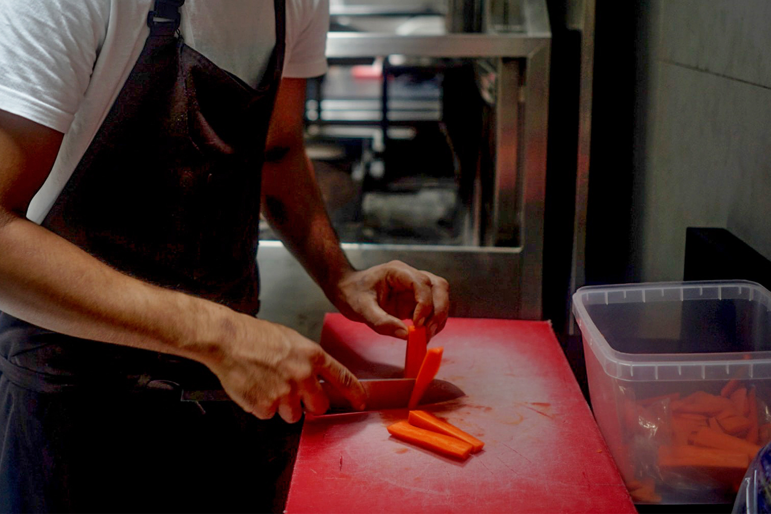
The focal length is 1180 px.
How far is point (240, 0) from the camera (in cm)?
130.7
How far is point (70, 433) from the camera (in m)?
1.29
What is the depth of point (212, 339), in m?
1.13
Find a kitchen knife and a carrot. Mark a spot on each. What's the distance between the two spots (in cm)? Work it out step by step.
Kitchen knife: at (371, 387), depth: about 124.9 cm
Carrot: at (704, 462), depth: about 108.3 cm
Gap across the image: about 31.0 cm
Depth gap = 124.9 - 108.3 = 16.6 cm
Straight-line distance = sqrt(gap across the image^2 + depth gap^2) = sqrt(31.0^2 + 16.6^2) = 35.2 cm
